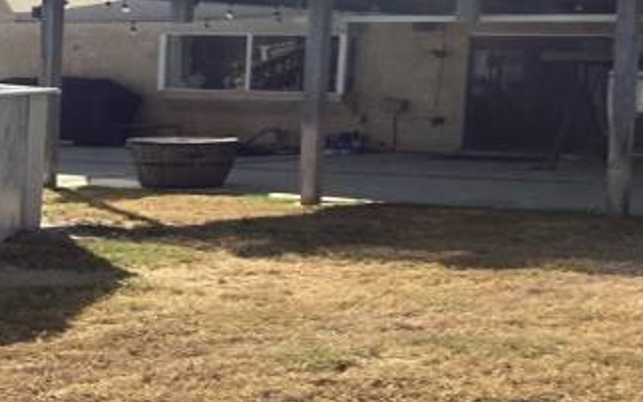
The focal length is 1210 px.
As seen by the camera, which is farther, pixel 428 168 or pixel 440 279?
pixel 428 168

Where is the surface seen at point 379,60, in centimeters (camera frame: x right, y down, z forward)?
(92, -223, 1922)

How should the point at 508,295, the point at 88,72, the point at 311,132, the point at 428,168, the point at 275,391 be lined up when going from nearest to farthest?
the point at 275,391 < the point at 508,295 < the point at 311,132 < the point at 428,168 < the point at 88,72

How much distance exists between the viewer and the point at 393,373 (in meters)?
5.56

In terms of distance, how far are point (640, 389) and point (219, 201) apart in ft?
26.3

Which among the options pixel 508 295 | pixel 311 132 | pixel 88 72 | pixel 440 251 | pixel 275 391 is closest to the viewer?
pixel 275 391

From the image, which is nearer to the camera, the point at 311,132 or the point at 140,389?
the point at 140,389

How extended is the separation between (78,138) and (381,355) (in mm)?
15292

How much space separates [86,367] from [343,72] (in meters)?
14.1

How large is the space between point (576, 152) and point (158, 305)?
12.1 metres

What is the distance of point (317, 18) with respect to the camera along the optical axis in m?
12.4

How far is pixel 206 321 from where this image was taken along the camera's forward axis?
6.75 meters

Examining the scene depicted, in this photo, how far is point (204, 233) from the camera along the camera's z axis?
34.1ft

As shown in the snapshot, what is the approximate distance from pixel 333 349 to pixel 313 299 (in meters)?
1.39

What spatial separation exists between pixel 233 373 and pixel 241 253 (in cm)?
376

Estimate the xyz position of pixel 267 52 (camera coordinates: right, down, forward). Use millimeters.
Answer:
(-886, -2467, 20236)

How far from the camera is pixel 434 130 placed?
18.9 m

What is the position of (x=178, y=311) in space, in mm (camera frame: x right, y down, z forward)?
(-798, 616, 7026)

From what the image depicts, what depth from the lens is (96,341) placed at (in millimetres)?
6228

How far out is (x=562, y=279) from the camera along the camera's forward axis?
26.5 ft

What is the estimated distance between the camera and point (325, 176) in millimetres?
15641

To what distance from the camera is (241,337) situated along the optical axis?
6.35 metres
